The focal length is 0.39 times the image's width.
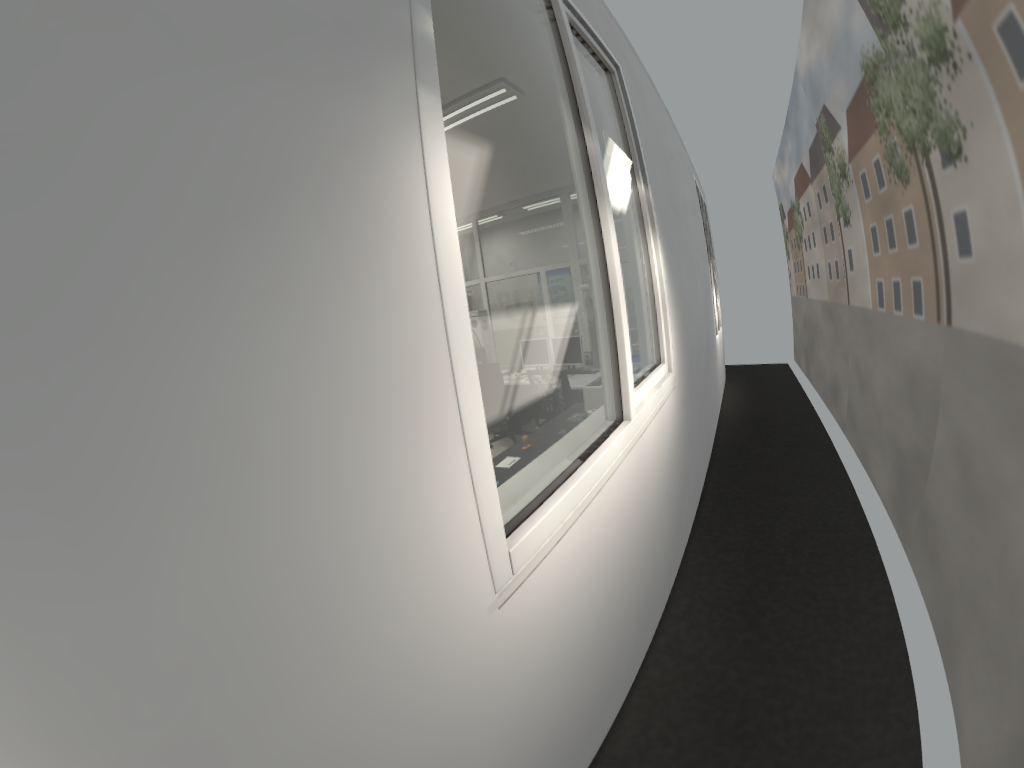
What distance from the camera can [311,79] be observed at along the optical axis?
0.28 metres

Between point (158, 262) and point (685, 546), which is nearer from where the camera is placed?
point (158, 262)

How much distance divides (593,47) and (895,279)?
8.251ft

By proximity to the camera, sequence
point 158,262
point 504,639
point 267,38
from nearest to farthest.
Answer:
point 158,262 < point 267,38 < point 504,639

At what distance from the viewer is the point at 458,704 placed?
437 mm

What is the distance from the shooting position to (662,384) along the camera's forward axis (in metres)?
1.46

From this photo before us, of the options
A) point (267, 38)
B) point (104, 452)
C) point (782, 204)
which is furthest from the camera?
point (782, 204)

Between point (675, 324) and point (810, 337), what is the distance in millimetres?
5530

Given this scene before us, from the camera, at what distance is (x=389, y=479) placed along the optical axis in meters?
0.38

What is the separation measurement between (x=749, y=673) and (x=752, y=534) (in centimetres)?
116.9

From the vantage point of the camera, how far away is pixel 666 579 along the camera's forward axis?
171.0 cm

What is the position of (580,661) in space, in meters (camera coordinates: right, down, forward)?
(0.170, 0.688, 0.804)

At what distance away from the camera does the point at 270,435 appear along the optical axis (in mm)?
275

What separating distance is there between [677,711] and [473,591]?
142.2 centimetres

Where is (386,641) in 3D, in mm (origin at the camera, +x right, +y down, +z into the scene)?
(-137, 280, 353)

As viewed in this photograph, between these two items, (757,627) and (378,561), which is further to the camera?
(757,627)

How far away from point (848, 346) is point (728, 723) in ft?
12.85

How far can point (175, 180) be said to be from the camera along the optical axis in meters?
0.19

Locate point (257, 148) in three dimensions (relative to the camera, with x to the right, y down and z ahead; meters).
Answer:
(-0.218, -0.201, 0.247)

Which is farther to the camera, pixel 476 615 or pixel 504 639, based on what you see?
pixel 504 639

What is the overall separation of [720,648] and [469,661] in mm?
1617

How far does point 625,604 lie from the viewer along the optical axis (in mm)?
1099

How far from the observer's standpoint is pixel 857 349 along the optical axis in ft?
9.33
